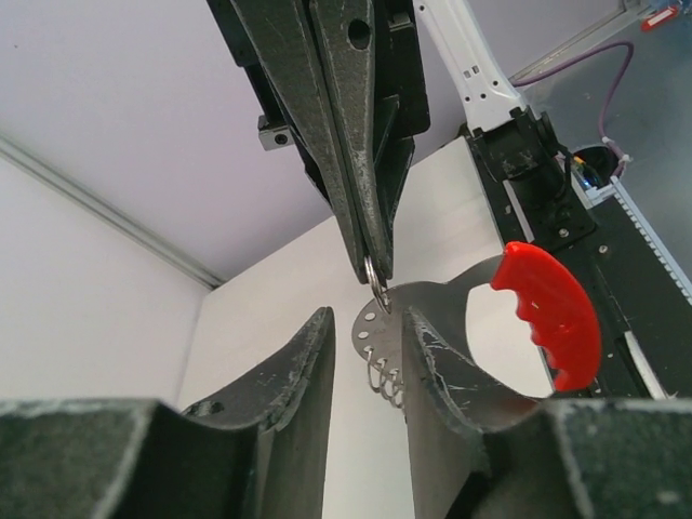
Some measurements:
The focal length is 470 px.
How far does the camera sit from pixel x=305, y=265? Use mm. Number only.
926
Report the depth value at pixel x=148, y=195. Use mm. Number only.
1003
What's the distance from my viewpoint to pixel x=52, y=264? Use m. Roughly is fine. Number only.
0.88
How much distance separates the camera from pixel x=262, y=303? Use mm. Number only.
951
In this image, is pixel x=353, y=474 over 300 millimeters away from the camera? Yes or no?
Yes.
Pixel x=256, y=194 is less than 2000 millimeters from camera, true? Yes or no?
Yes.
